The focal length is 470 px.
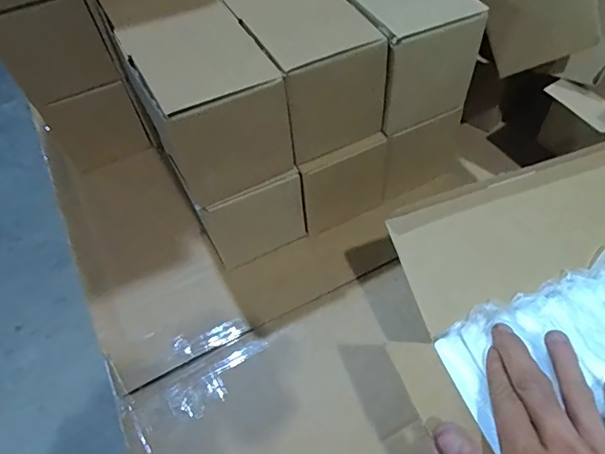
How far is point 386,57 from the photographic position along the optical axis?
1.269ft

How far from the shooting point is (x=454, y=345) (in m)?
0.318

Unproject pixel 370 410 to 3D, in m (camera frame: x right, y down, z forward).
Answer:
(0.058, 0.156, 0.386)

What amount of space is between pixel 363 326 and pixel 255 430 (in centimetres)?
13.1

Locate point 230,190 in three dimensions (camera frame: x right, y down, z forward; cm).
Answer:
(-6.1, -3.0, 41.0)

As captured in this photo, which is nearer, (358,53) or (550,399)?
(550,399)

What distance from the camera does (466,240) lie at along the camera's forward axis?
412 mm

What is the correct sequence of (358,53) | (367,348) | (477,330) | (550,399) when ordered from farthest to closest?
(367,348) → (358,53) → (477,330) → (550,399)

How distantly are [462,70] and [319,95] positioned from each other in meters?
0.143

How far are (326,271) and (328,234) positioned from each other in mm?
45

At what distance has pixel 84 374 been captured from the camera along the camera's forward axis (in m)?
1.258

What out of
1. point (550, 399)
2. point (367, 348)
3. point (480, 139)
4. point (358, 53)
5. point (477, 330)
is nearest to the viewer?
point (550, 399)

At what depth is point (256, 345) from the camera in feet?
1.408

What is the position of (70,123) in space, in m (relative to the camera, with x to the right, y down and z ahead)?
(-0.250, -0.111, 0.536)

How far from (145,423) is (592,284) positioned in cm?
36.7

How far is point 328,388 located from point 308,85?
0.252 m

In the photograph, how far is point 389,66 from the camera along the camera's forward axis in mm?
396

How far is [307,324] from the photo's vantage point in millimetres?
439

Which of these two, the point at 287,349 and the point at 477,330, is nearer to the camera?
the point at 477,330

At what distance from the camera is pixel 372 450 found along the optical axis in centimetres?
36.7

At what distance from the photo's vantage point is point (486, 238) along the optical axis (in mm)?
409

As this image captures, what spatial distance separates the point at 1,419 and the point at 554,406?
1.350 meters

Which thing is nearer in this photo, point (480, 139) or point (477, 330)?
point (477, 330)
